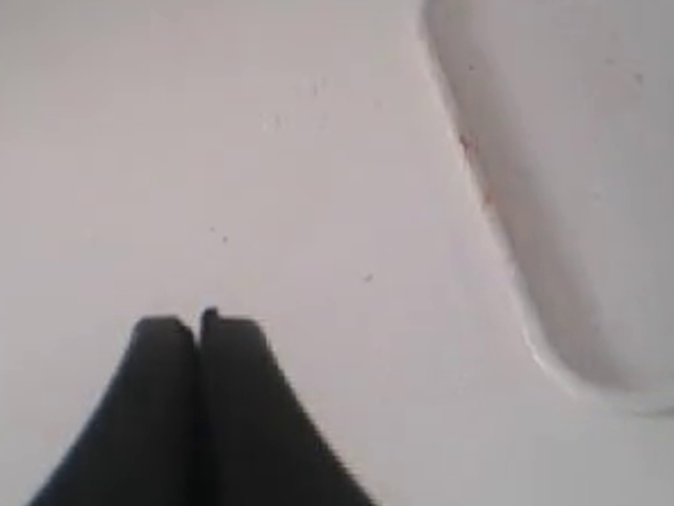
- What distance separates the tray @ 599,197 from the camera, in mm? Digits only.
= 415
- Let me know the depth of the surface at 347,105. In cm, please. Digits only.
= 44.7
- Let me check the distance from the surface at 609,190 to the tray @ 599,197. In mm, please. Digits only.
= 4
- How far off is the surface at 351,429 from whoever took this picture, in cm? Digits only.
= 38.8
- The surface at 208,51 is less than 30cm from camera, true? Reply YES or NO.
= NO
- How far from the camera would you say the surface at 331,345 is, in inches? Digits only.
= 15.8
